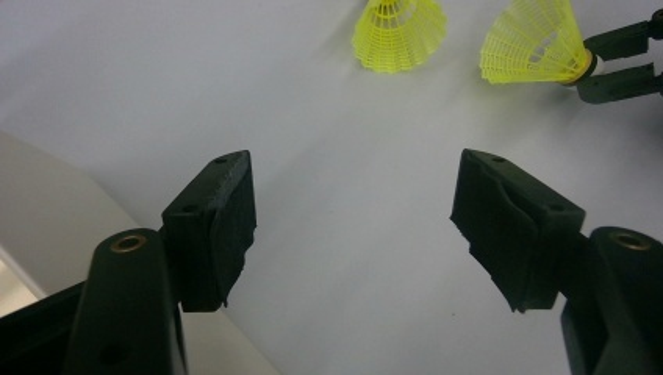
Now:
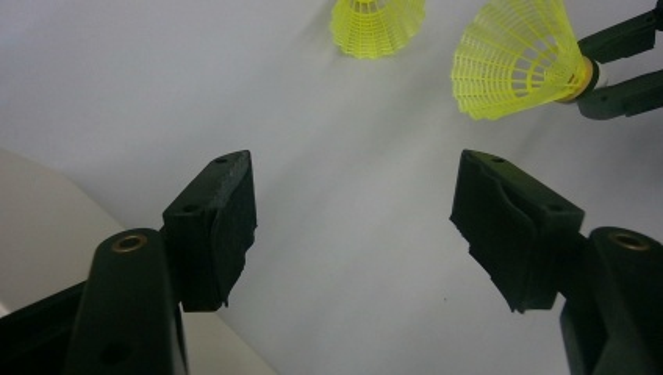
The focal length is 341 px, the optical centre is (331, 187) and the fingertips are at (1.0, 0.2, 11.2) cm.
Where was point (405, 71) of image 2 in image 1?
[422, 85]
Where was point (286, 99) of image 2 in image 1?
[302, 107]
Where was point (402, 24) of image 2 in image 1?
[422, 40]
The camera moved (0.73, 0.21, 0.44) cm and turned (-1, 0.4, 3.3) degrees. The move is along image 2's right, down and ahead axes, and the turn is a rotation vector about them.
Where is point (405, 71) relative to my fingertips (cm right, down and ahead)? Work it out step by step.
Match in image 1: (422, 85)
Lens distortion: small
Corrected for the turn = (422, 85) rotated by (1, -0.4, -3.3) degrees = (414, 74)
Disparity in x = 414 - 405 = 9 px, too small to triangulate
Depth ≈ 26.3 cm
Right of the camera ≈ 5.8 cm
Down from the camera ≈ -9.1 cm
Offset = (right, down, depth) - fingertips = (5.8, -9.1, 26.3) - (1.0, 0.2, 11.2) = (4.8, -9.3, 15.1) cm
Is that point where the fingertips would close? no
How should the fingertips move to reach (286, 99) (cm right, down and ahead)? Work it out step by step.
Match in image 1: (302, 107)
Lens distortion: small, but the shift is too small to rely on once the turn is undone
Depth ≈ 24.7 cm
Right of the camera = (x - centre x) · depth / focal length = (286 - 331) · 24.7 / 341 = -3.3 cm
Down from the camera = (y - centre y) · depth / focal length = (99 - 187) · 24.7 / 341 = -6.4 cm
Offset = (right, down, depth) - fingertips = (-3.3, -6.4, 24.7) - (1.0, 0.2, 11.2) = (-4.3, -6.6, 13.5) cm
Is that point where the fingertips would close? no
